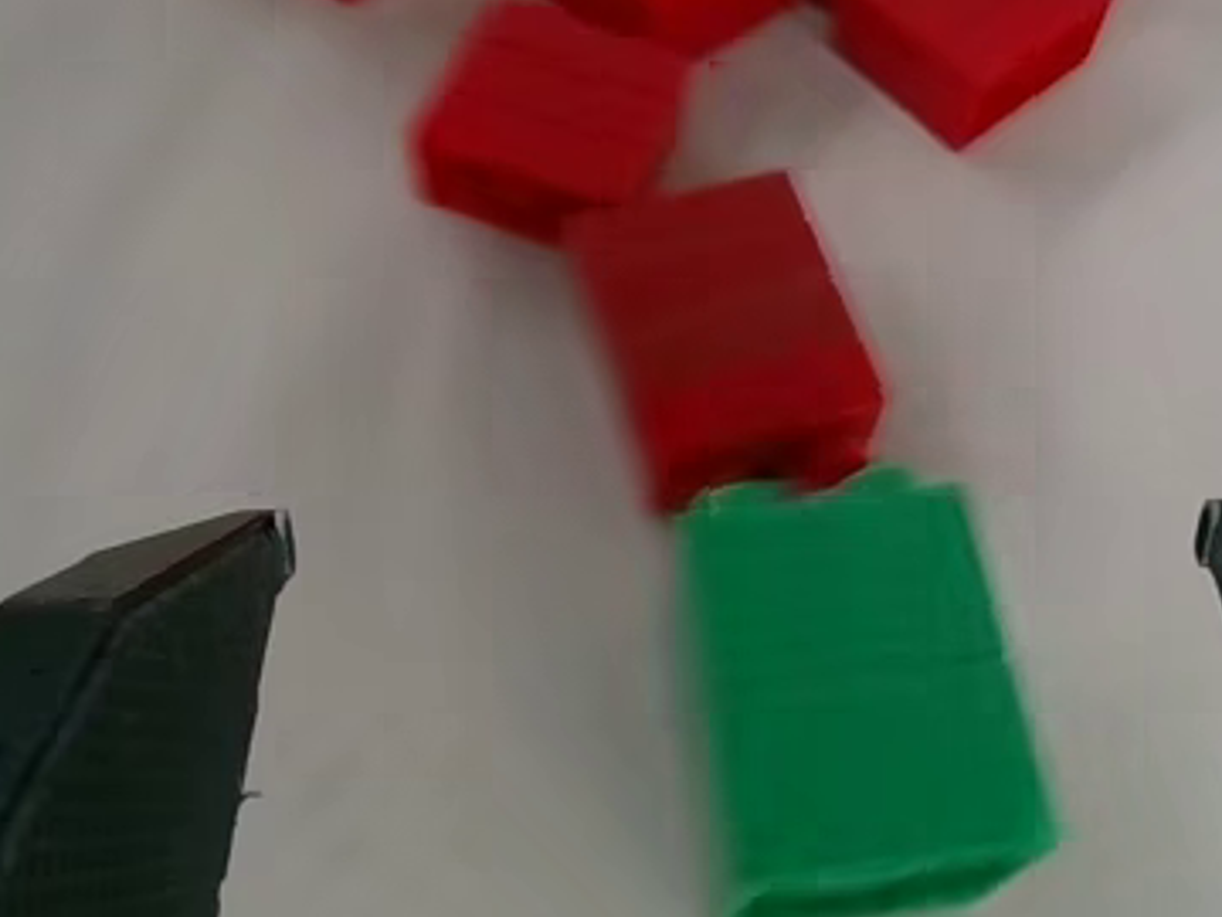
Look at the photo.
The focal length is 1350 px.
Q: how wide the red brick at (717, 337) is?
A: About 0.03 metres, judging by the image.
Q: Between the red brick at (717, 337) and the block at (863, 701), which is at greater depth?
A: I'd go with the red brick.
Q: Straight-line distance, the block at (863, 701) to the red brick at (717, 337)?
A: It's about 0.05 metres.
